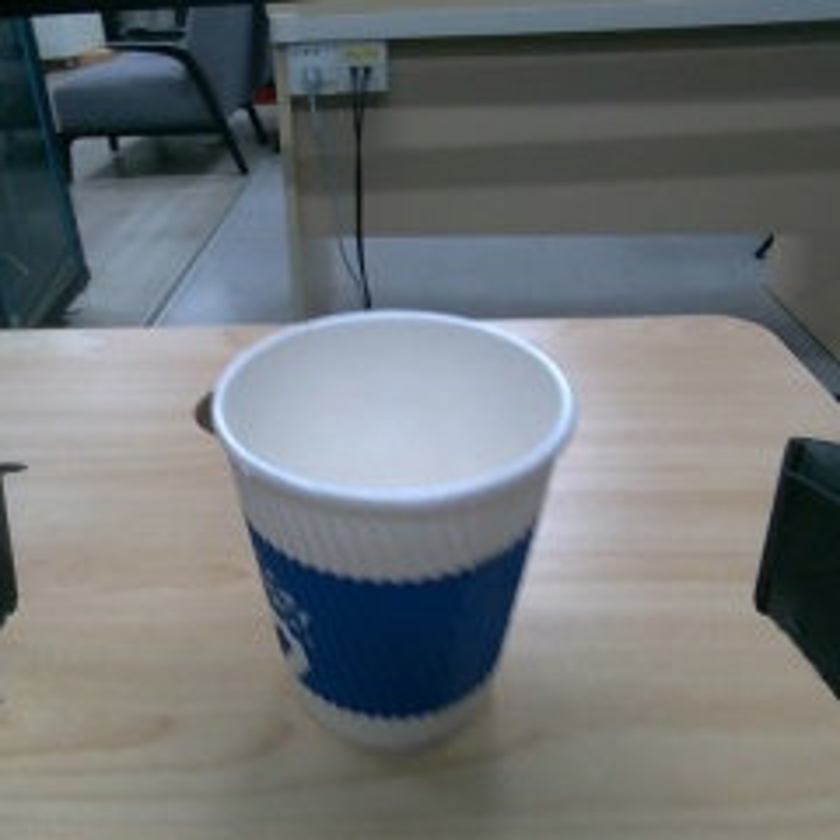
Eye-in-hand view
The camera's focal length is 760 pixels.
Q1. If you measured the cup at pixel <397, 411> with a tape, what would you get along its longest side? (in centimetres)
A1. 10.2 cm

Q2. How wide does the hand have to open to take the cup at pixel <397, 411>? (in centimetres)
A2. 6.4 cm

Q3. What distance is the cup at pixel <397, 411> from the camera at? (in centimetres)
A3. 20.9 cm

